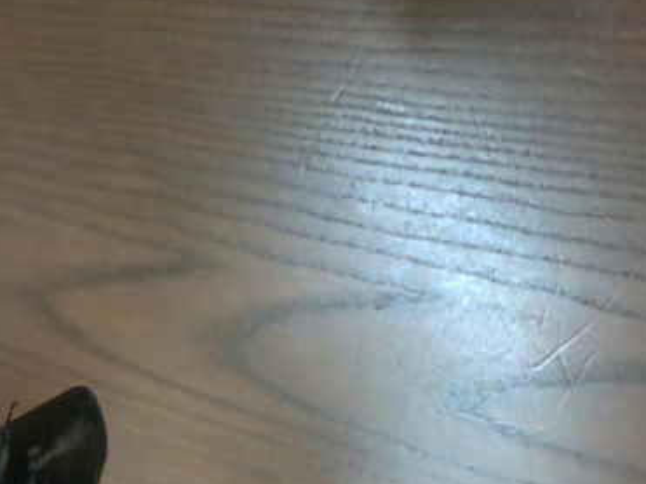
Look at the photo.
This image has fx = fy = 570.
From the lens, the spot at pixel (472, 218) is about 17.0 centimeters away.
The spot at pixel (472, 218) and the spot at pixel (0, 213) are 19.5 centimeters apart.
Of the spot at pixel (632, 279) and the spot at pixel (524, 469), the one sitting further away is the spot at pixel (524, 469).
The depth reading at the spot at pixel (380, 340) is 20.6 centimeters.
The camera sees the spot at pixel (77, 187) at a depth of 22.2 centimeters.
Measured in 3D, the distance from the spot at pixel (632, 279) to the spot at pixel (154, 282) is 17.5 centimeters.
